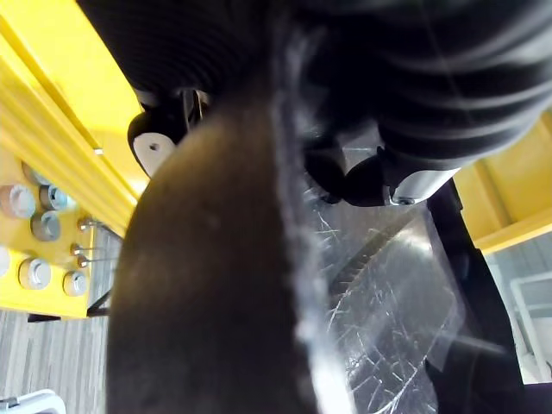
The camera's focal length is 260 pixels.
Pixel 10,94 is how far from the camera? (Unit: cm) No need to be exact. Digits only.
14
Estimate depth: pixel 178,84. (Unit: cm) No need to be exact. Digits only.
7
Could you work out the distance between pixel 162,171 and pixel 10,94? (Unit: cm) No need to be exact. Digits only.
14
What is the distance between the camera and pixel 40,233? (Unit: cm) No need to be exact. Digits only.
74
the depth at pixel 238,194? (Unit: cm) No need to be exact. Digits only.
6
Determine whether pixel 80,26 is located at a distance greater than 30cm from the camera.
nope
